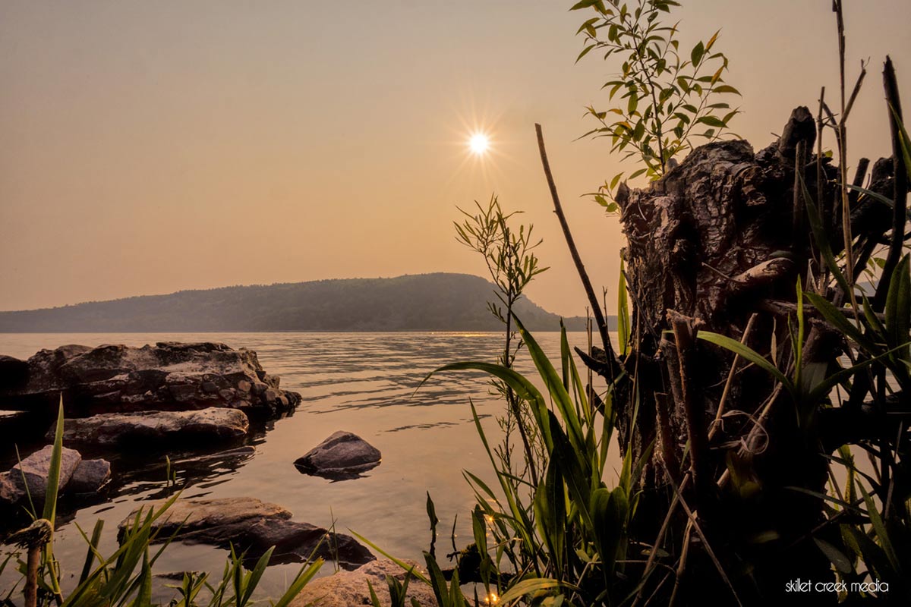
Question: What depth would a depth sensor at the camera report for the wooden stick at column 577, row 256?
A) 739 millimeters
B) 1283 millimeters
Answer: A

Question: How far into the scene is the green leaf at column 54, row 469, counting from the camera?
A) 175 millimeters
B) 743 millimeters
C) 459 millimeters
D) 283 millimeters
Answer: B

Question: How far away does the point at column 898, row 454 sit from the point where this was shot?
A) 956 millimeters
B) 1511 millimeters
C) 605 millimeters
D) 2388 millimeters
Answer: C

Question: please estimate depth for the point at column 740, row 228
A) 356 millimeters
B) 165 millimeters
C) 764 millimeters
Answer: C

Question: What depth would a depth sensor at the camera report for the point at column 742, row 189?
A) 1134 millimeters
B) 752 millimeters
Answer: B

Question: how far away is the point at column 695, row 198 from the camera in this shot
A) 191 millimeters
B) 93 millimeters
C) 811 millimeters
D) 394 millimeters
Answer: C

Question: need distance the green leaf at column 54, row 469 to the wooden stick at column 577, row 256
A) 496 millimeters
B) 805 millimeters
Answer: B

